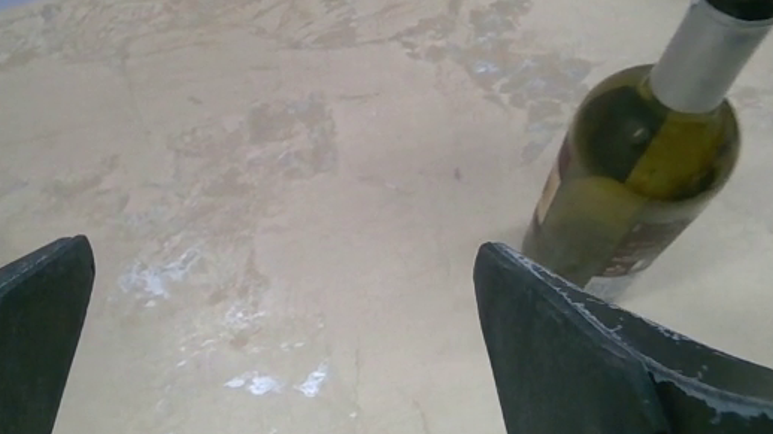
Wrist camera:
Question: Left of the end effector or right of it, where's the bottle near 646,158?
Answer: right

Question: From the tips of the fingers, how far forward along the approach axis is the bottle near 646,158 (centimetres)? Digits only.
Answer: 10.7

